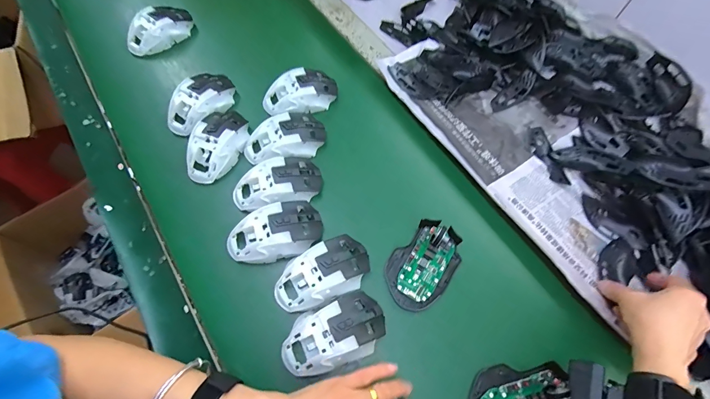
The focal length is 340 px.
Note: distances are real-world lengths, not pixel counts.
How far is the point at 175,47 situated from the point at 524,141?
1.944 ft

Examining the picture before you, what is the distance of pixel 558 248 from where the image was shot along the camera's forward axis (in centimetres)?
45.3

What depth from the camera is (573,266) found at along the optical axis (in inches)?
17.47

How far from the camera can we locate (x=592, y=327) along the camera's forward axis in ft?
1.33

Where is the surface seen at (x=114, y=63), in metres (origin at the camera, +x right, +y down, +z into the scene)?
(-0.406, -0.229, 0.571)

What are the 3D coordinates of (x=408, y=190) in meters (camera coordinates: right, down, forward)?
(0.074, -0.012, 0.470)

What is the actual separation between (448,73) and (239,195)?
15.39 inches

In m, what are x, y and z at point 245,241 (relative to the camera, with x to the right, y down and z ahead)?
(-0.135, 0.052, 0.420)

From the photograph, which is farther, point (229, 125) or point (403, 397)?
point (229, 125)

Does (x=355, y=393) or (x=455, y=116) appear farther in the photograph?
(x=455, y=116)

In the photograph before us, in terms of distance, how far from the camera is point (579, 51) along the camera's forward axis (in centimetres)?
53.1

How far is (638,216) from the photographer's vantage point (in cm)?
45.3

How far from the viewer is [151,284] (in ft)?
1.33

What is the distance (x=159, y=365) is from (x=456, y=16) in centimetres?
69.6

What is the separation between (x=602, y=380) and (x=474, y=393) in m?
0.12

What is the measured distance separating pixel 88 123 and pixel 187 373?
421 millimetres

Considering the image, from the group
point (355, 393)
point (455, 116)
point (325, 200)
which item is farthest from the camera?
point (455, 116)

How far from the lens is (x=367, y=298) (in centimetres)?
39.3

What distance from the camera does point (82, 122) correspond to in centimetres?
50.2

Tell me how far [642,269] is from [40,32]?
3.223 feet

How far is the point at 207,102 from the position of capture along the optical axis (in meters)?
0.50

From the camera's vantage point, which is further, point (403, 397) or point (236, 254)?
point (236, 254)

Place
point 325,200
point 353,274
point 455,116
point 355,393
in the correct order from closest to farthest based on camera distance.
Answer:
point 355,393
point 353,274
point 325,200
point 455,116
